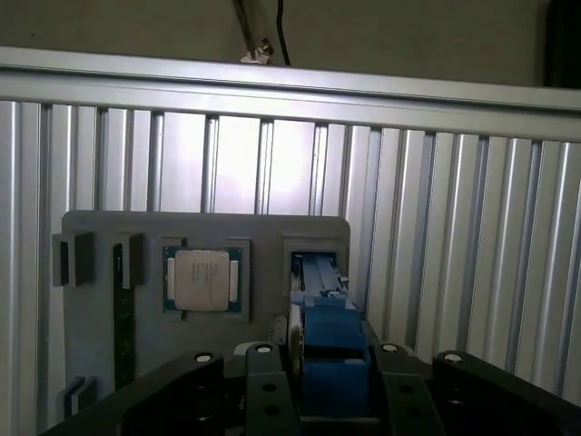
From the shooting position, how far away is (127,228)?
251mm

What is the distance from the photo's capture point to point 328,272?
18.6cm

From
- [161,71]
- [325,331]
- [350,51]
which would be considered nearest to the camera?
[325,331]

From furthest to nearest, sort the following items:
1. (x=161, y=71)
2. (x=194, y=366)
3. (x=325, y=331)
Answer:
(x=161, y=71) > (x=325, y=331) > (x=194, y=366)

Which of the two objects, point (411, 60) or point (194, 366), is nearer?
point (194, 366)

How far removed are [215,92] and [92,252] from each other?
5.61 inches

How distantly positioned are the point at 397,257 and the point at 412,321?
0.051m

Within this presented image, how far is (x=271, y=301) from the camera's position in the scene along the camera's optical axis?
0.258 m

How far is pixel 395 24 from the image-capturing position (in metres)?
1.033

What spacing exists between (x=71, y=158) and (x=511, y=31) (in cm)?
124.5

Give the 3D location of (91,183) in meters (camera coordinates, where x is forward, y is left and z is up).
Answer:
(0.258, 0.145, 0.028)

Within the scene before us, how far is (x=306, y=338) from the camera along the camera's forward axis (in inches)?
4.73

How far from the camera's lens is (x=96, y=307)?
10.17 inches

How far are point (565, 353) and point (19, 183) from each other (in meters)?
0.430

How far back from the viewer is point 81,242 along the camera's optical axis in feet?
0.784

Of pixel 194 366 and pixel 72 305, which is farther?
pixel 72 305

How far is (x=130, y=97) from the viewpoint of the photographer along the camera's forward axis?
0.253 meters

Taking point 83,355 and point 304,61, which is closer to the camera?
point 83,355

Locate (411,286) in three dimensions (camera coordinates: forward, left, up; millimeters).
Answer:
(269, -91, -48)

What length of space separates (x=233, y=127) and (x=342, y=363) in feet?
0.629

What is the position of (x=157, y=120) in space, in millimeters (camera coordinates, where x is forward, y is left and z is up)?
(257, 96, 74)

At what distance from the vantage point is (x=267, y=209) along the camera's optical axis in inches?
10.31

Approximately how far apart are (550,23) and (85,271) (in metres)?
1.335
